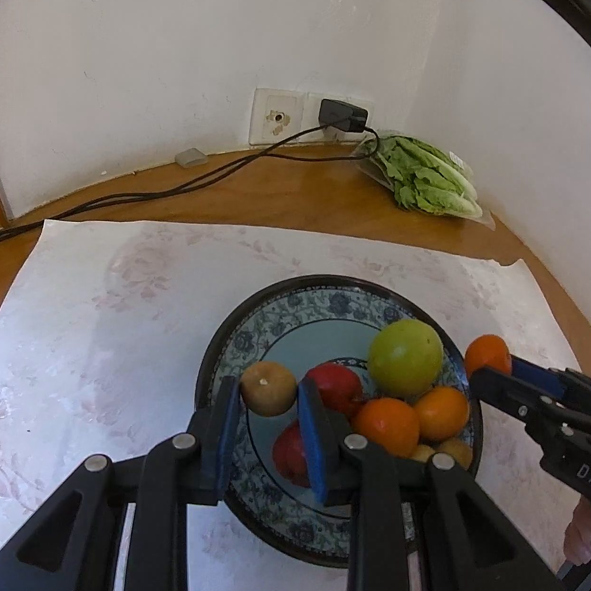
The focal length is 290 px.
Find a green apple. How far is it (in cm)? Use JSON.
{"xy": [405, 357], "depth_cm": 13.6}
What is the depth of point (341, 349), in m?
0.176
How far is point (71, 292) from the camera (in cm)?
17.8
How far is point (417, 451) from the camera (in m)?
0.121
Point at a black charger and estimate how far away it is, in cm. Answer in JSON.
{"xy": [344, 115], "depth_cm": 34.0}
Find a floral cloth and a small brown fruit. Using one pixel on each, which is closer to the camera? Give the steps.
Floral cloth: at (111, 319), depth ~ 17.0 cm
Small brown fruit: at (268, 393), depth ~ 11.3 cm
Comparison: 11.3 < 17.0
Closer: small brown fruit
